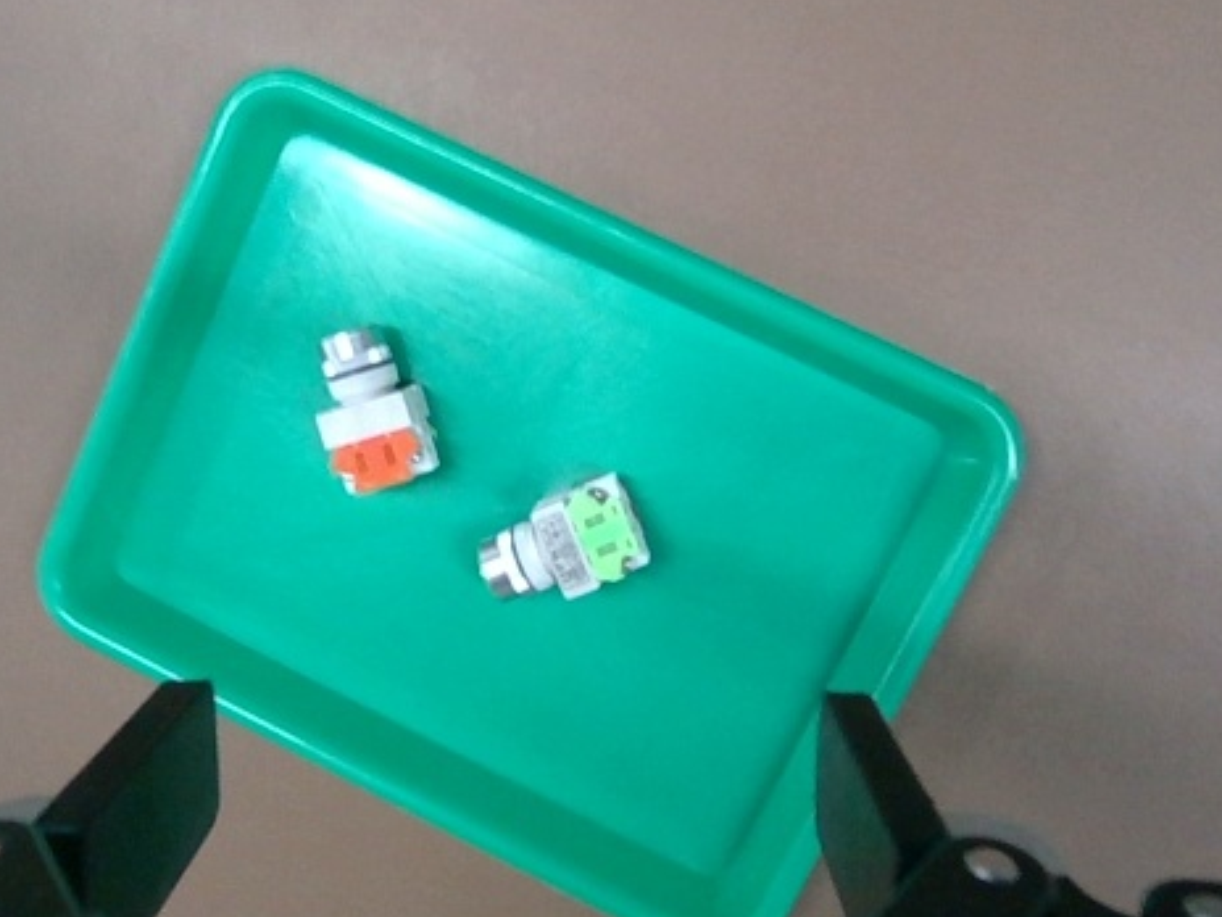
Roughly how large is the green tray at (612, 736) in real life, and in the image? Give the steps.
Real size: about 33.6 cm
Edges: (132, 328), (900, 700)
Size in pixels = sqrt((900 - 132)^2 + (700 - 328)^2) = 853 px
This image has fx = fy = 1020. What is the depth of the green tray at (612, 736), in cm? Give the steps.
Distance from the camera = focal length * real size / size in pixels = 1020 * 33.6 / 853 = 40.2 cm
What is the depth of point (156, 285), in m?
0.405
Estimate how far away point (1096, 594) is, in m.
0.401
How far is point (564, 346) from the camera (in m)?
0.415
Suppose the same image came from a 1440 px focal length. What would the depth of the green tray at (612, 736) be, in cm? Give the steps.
Distance from the camera = focal length * real size / size in pixels = 1440 * 33.6 / 853 = 56.7 cm
